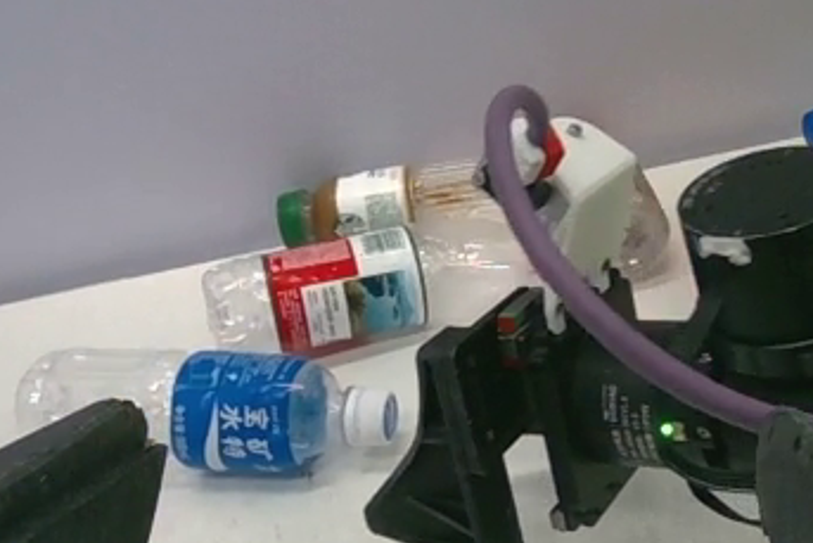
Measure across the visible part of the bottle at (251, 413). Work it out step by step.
True size: about 21.4 cm
Edges: (17, 402), (395, 420)
Size in pixels = sqrt((395 - 17)^2 + (420 - 402)^2) = 378 px
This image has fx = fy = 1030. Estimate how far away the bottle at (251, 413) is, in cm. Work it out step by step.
Distance = focal length * true size / size in pixels = 1030 * 21.4 / 378 = 58.3 cm
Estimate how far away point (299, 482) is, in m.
0.56
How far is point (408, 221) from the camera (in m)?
0.68
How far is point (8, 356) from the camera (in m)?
0.69
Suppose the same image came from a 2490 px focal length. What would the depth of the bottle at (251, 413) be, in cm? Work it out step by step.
Distance = focal length * true size / size in pixels = 2490 * 21.4 / 378 = 141.0 cm
